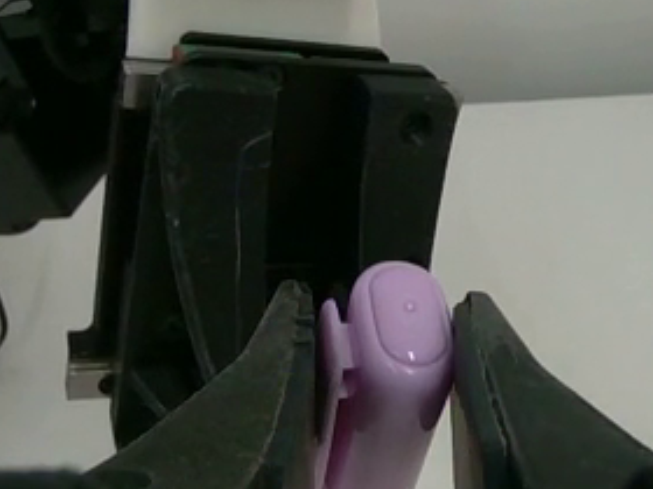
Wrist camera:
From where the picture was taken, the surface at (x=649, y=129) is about 76.5cm away.
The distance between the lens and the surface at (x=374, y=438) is 12.5cm.
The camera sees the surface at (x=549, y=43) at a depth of 91.1cm.
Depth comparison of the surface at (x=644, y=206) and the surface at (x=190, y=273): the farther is the surface at (x=644, y=206).
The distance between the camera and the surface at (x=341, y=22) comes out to 19.9cm.
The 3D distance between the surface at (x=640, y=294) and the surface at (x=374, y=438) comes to 55.2cm.
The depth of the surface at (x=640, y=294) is 63.4cm.
